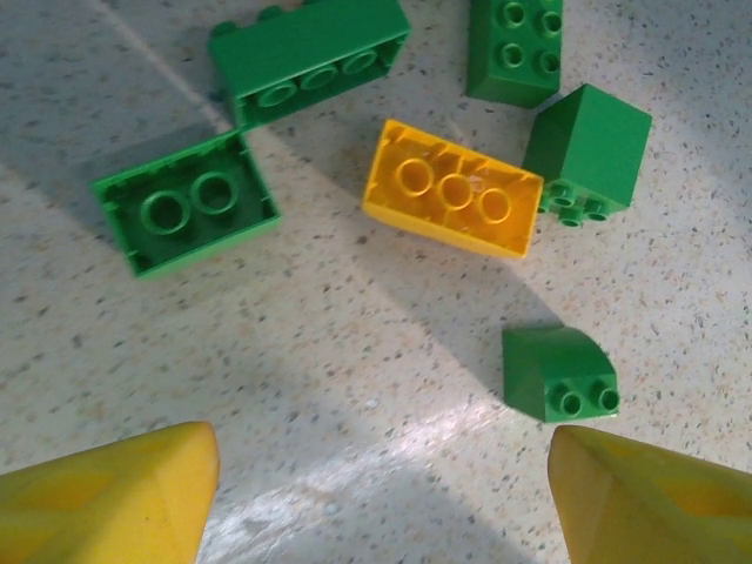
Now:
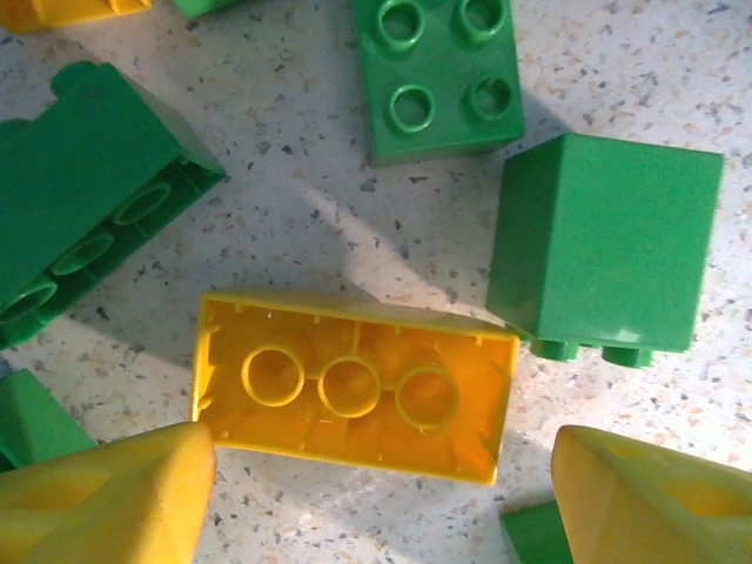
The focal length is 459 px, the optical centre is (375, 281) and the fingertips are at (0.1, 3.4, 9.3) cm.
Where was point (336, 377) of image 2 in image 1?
[446, 184]
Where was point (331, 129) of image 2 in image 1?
[449, 69]
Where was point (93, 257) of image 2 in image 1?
[317, 86]
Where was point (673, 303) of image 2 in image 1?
[624, 182]
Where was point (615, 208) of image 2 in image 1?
[603, 127]
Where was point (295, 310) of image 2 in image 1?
[437, 140]
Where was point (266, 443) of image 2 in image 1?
[407, 212]
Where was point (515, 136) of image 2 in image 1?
[553, 90]
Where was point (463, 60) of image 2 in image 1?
[538, 42]
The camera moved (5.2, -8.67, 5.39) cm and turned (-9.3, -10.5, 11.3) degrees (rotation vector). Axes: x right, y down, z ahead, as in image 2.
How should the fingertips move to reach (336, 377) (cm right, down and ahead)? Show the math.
In image 1: (446, 184)
Lens distortion: small
Without the rotation = (446, 184) rotated by (9.3, 10.5, -11.3) degrees = (511, 74)
Parallax in y = 74 - 377 = -303 px
Pixels from centre = 74 - 281 = -207 px
Depth = (focal length * move down - pixels from centre * move ahead) / parallax = (459 * (-8.67) - (-207) * 5.39) / (-303) = (-3979.53 - (-1115.73)) / (-303) = -2863.8 / (-303) = 9.5 cm
Right of the camera = (x - centre x) * depth / focal length = (336 - 375) * 9.5 / 459 = -0.8 cm
Down from the camera = (y - centre y) * depth / focal length = (377 - 281) * 9.5 / 459 = 2.0 cm
From the fingertips = (right, down, depth) - fingertips = (-0.8, 2.0, 9.5) - (0.1, 3.4, 9.3) = (-0.9, -1.4, 0.2) cm
Between the fingers? maybe
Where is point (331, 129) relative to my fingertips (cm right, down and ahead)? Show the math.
In image 1: (449, 69)
Lens distortion: small
Without the rotation = (449, 69) rotated by (9.3, 10.5, -11.3) degrees = (492, -62)
Parallax in y = -62 - 129 = -191 px
Pixels from centre = -62 - 281 = -343 px
Depth = (focal length * move down - pixels from centre * move ahead) / parallax = (459 * (-8.67) - (-343) * 5.39) / (-191) = (-3979.53 - (-1848.77)) / (-191) = -2130.76 / (-191) = 11.2 cm
Right of the camera = (x - centre x) * depth / focal length = (331 - 375) * 11.2 / 459 = -1.1 cm
Down from the camera = (y - centre y) * depth / focal length = (129 - 281) * 11.2 / 459 = -3.7 cm
From the fingertips = (right, down, depth) - fingertips = (-1.1, -3.7, 11.2) - (0.1, 3.4, 9.3) = (-1.2, -7.1, 1.9) cm
Between the fingers? no
